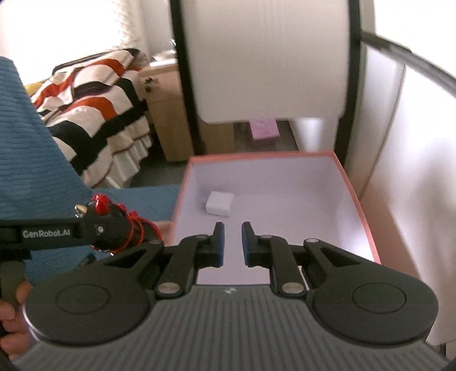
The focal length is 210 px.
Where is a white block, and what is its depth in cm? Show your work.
Pixel: (219, 202)
Edges: (207, 201), (231, 205)
Apparent size = √((231 − 207)² + (205 − 201)²) = 24 px
True size ≈ 5.2 cm
Distance from the camera = focal length × true size ÷ apparent size = 210 × 5.2 ÷ 24 = 45.5 cm
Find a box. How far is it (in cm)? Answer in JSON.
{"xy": [295, 196], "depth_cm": 47.2}
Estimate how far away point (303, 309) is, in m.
0.046
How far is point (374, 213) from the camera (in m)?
0.344
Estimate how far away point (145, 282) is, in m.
0.062
